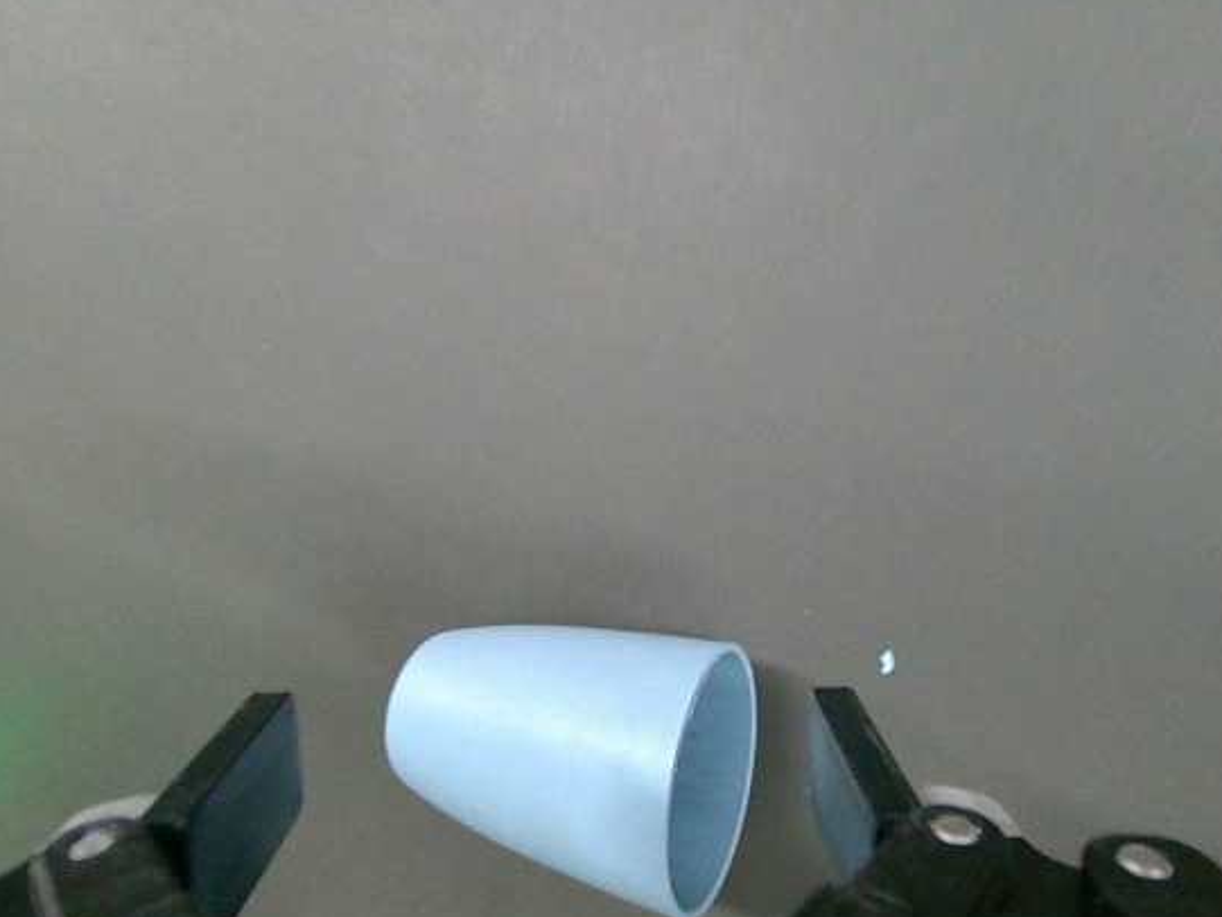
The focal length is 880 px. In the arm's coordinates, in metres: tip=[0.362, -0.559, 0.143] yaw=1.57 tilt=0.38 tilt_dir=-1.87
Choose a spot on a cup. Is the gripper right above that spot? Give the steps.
Cup: at (561, 760)
Where the gripper would land: (734, 604)
Error right in the picture ≈ -0.033 m
Error up in the picture ≈ -0.032 m
Picture right, in the arm's axes = (cos(yaw), sin(yaw)) = (cos(1.57), sin(1.57)) = (0.001, 1.000)
Picture up, in the arm's axes = (-sin(yaw), cos(yaw)) = (-1.000, 0.001)
Move = error right × picture right + error up × picture up = -0.033 × (0.001, 1.000) + (-0.032) × (-1.000, 0.001) = (0.032, -0.033) m
Goal = tip + move = (0.362, -0.559) + (0.032, -0.033) = (0.394, -0.592) m
Length of the move = √(0.032² + (-0.033)²) = 0.046 m
Lined up (within 0.02 m)? 0.046 ≥ 0.02, so no
